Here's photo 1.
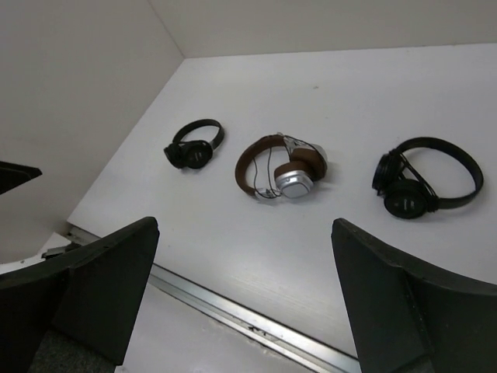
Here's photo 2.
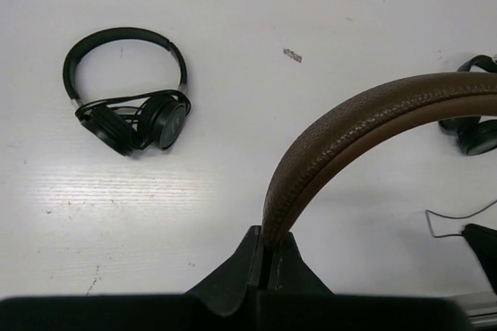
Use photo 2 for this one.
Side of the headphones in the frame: left.
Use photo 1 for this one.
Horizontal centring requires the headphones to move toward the left.
